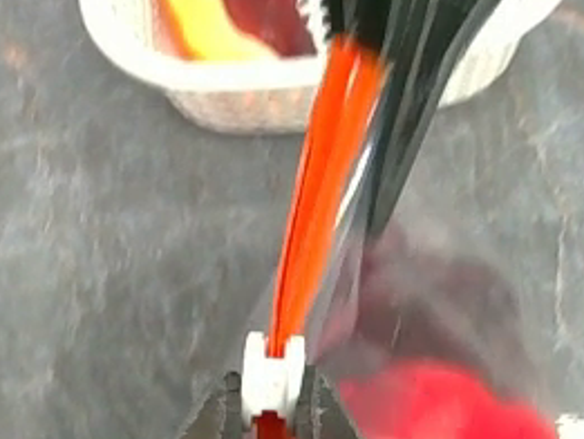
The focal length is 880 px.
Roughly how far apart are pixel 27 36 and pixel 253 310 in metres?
0.23

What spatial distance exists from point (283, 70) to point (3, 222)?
190 millimetres

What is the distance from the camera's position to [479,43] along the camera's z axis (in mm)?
396

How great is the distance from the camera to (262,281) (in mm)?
445

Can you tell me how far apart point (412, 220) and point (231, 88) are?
0.393 ft

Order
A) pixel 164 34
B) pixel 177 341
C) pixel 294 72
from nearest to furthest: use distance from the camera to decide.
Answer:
pixel 294 72
pixel 177 341
pixel 164 34

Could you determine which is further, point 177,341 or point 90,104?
point 90,104

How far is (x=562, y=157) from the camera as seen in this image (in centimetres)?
45.5

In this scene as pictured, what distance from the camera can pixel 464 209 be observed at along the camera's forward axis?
17.65 inches

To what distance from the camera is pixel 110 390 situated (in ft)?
1.41

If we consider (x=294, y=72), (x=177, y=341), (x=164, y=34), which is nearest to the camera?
(x=294, y=72)

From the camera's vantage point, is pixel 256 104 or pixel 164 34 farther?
pixel 164 34

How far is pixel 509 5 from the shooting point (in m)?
0.42

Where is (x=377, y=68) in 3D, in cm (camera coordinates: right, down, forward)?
(1.3, -2.4, 14.1)

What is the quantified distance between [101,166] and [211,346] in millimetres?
125

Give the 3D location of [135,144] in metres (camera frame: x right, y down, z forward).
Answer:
(-0.087, -0.041, 0.493)

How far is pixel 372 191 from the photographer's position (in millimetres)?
158

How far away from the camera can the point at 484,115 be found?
1.548 feet

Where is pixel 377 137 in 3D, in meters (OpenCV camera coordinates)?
(0.014, -0.014, 0.151)

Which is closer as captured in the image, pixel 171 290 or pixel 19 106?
pixel 171 290

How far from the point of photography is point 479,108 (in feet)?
1.56

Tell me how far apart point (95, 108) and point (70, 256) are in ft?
0.30

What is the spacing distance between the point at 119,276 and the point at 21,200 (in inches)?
3.07
